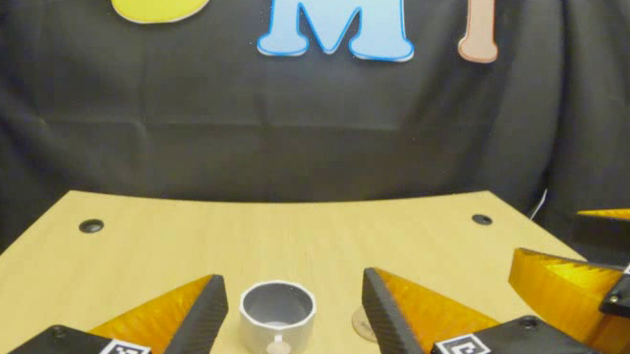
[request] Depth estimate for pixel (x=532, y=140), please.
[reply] 783 millimeters
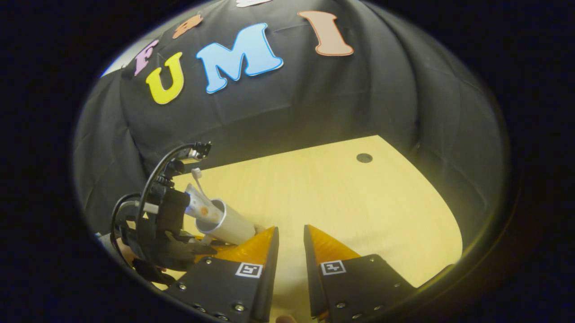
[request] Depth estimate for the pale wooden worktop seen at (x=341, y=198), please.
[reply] 321 millimeters
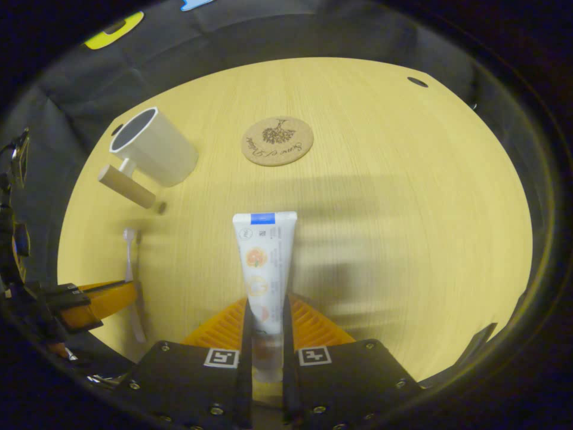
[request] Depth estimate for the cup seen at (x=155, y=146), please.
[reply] 151 millimeters
